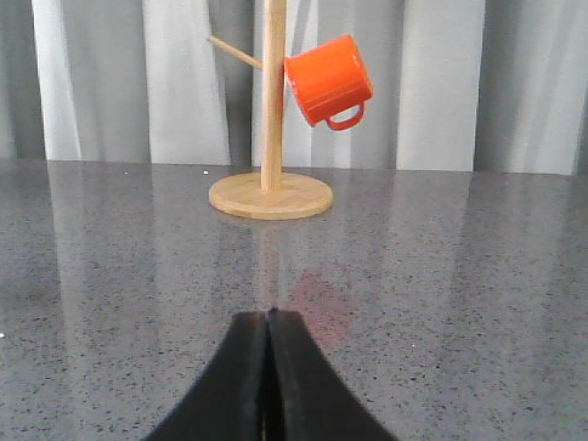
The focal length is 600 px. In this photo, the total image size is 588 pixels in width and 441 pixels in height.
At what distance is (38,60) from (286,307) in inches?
19.88

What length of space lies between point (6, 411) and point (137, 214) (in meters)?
0.297

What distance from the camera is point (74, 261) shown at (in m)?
0.473

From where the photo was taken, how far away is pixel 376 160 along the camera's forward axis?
776mm

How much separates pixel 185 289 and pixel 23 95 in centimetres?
48.1

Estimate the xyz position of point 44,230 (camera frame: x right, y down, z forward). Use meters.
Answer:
(-0.225, 0.009, 0.532)

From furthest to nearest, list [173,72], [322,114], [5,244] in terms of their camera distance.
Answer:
[173,72]
[322,114]
[5,244]

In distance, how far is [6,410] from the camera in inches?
11.91

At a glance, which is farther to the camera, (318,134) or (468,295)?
(318,134)

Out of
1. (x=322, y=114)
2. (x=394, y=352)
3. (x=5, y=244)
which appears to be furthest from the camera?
(x=322, y=114)

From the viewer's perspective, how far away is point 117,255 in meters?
0.486

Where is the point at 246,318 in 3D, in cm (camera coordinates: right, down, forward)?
(-0.9, 1.8, 10.8)

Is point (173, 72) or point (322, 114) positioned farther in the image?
point (173, 72)

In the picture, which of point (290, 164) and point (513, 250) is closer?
point (513, 250)

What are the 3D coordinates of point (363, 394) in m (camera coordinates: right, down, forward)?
(0.037, 0.094, 0.328)

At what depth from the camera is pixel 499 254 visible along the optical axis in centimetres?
51.6

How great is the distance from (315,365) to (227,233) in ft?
1.490

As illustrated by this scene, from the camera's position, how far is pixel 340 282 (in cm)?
45.5

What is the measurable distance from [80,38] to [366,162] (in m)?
0.386

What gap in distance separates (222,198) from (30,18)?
1.210 feet

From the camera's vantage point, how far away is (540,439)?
0.985ft

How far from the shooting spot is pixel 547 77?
2.360 ft

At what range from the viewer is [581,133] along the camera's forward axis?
758mm
